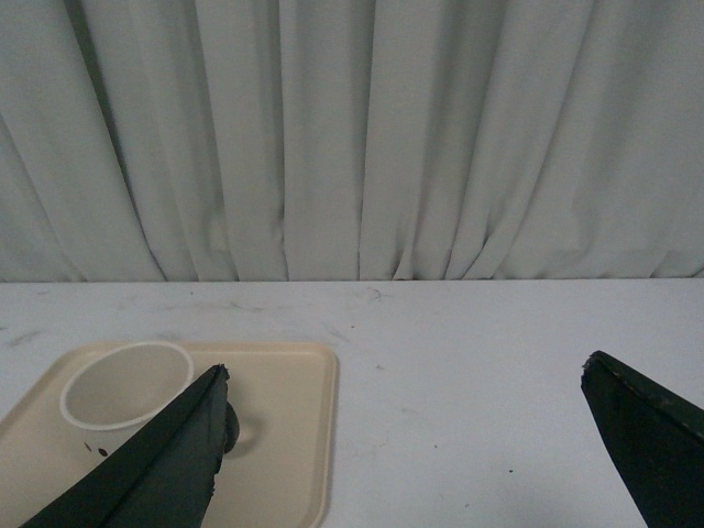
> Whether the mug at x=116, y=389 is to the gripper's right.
No.
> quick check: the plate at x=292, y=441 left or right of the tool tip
Left.
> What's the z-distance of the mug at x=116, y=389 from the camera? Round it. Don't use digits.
Thirty-eight centimetres.
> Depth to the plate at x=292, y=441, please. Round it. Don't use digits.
Thirty-nine centimetres.
